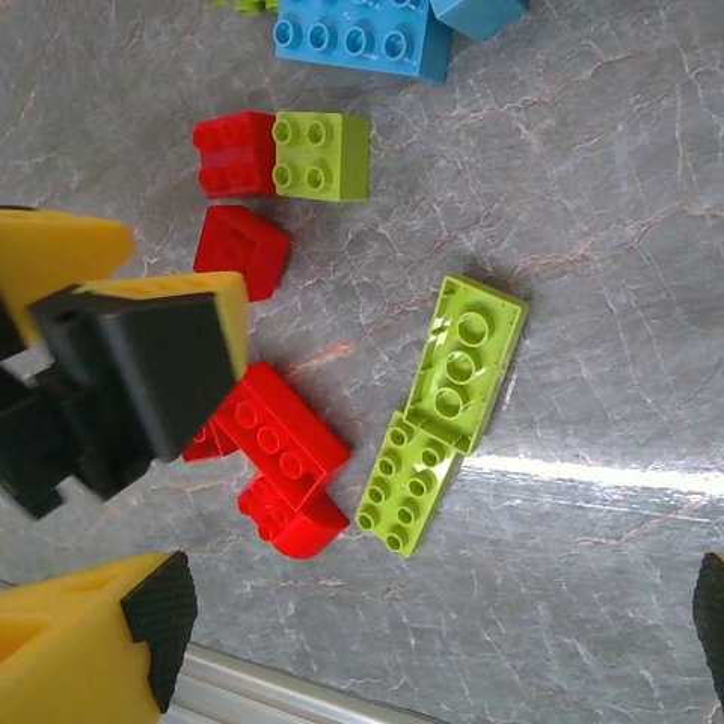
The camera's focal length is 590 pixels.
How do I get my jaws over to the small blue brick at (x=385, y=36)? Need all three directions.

left: 1.9 cm, up: 8.3 cm, forward: 15.2 cm

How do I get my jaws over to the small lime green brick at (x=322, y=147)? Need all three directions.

left: 4.5 cm, up: 4.7 cm, forward: 16.2 cm

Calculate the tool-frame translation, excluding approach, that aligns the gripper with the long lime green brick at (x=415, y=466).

left: 1.1 cm, down: 7.8 cm

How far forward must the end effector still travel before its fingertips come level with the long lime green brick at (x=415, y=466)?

13.5 cm

